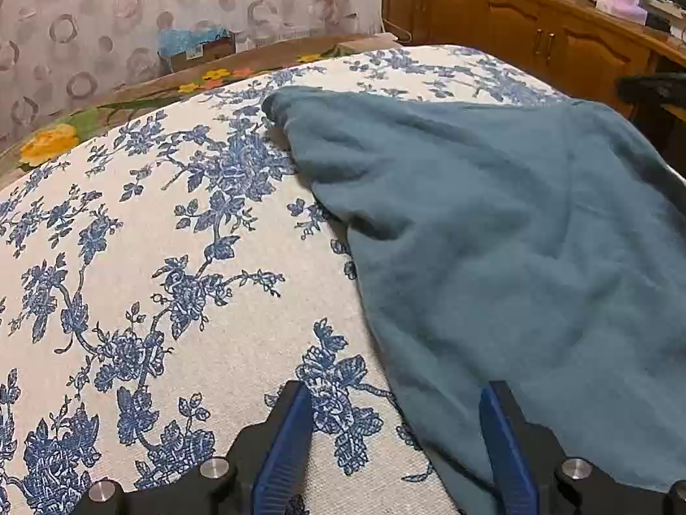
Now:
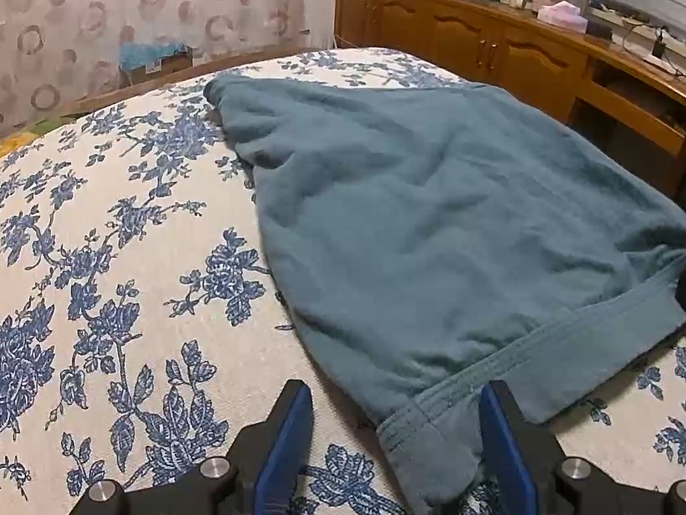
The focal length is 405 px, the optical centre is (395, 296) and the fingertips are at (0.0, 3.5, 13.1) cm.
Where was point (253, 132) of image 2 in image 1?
[337, 172]
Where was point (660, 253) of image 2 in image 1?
out of view
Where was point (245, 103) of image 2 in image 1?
[320, 129]
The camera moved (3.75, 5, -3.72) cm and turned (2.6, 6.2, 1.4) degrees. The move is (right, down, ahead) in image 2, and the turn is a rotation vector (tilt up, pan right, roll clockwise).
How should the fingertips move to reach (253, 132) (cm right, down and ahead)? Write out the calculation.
Match in image 1: (337, 172)
Lens distortion: too large to triangulate
Depth by eye: about 22.5 cm
Right of the camera: about -8.8 cm
Down from the camera: about -10.2 cm
Offset = (right, down, depth) - fingertips = (-8.8, -10.2, 22.5) - (0.0, 3.5, 13.1) = (-8.8, -13.7, 9.4) cm
Between the fingers? no
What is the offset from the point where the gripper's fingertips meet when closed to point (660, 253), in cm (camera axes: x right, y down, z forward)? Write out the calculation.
Match in image 1: out of view, so can't triangulate
Depth by eye: about 18.5 cm
Right of the camera: about 14.5 cm
Down from the camera: about -2.3 cm
Offset = (right, down, depth) - fingertips = (14.5, -2.3, 18.5) - (0.0, 3.5, 13.1) = (14.5, -5.8, 5.4) cm
Between the fingers? no
